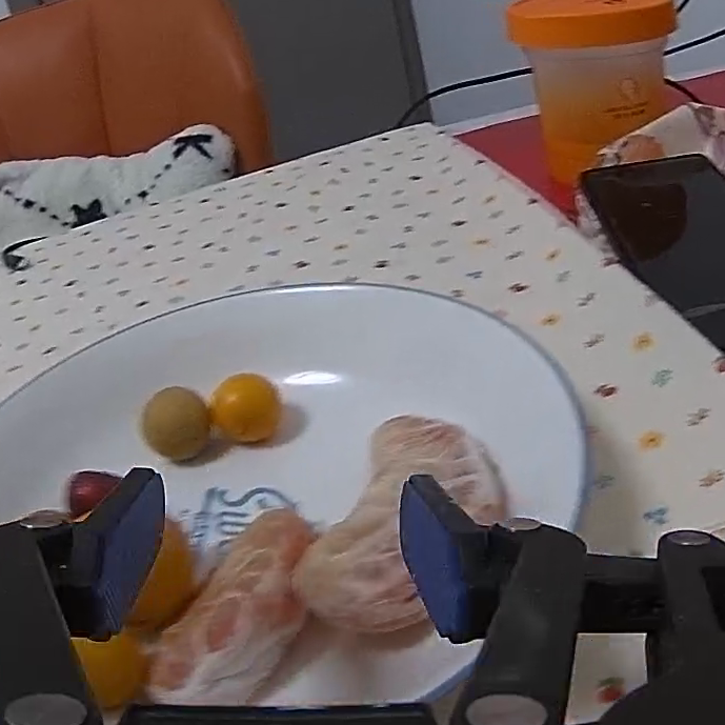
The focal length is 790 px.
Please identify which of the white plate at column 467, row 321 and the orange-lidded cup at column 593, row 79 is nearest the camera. the white plate
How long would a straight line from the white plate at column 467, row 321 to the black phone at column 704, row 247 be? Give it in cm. about 13.5cm
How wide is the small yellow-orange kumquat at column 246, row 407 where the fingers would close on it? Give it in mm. about 25mm
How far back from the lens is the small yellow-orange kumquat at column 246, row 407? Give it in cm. about 27.5cm
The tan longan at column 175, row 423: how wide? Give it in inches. about 1.0in
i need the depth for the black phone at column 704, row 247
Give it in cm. about 31.2cm
